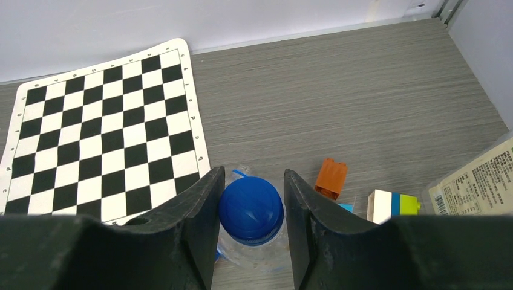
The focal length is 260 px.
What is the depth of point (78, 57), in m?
0.503
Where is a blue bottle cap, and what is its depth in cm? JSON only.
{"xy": [250, 208], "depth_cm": 12.1}
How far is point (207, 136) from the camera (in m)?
0.407
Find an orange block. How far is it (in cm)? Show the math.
Pixel: (331, 179)
Opposite edges: (318, 174), (343, 183)
Size in the image = √((343 - 318)² + (183 - 174)²) = 27 px
True size ≈ 3.3 cm
Depth = focal length · true size / size in the image = 260 · 3.3 / 27 = 31.8 cm
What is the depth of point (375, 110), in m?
0.397
